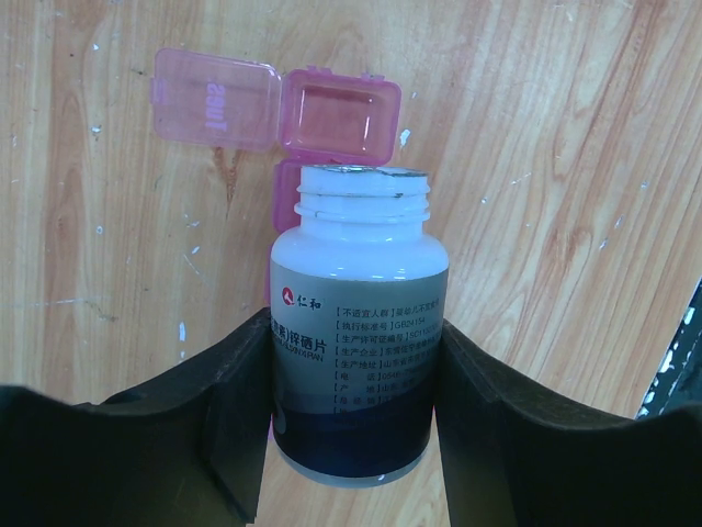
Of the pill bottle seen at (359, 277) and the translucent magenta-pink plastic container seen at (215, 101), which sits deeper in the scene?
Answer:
The translucent magenta-pink plastic container is farther.
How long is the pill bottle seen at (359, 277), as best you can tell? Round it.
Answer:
About 0.08 m.
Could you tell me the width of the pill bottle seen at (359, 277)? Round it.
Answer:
Something like 0.05 m.
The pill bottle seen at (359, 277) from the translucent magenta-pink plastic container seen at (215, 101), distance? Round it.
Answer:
Approximately 0.08 m.
